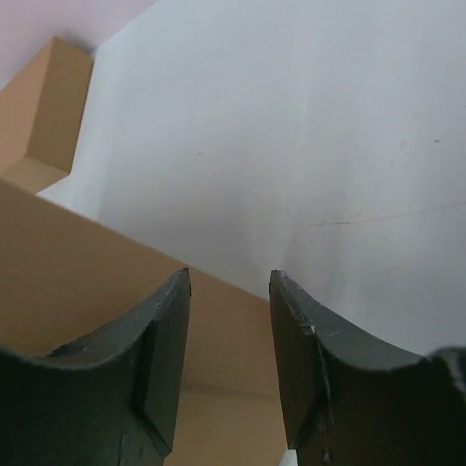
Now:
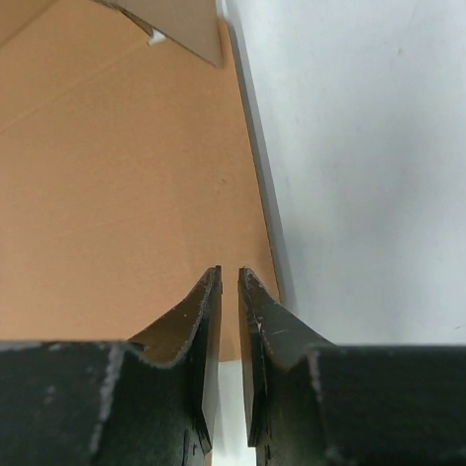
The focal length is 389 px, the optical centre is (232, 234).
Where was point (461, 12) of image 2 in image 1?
out of view
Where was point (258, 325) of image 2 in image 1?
on the gripper
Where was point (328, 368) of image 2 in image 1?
on the gripper
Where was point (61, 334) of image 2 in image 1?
out of view
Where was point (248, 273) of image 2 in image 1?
on the gripper
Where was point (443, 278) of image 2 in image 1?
out of view
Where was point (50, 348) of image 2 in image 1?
on the gripper
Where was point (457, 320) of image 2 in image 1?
out of view
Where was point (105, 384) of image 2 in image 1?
on the gripper
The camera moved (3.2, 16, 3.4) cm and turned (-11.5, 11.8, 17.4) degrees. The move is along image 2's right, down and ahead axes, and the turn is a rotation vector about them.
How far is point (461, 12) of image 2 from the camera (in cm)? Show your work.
Same point in image 1: out of view, so can't triangulate
Estimated depth ≈ 13.4 cm
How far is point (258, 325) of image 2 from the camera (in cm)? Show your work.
Same point in image 1: it moves with the camera, so can't triangulate
Estimated depth ≈ 9.1 cm
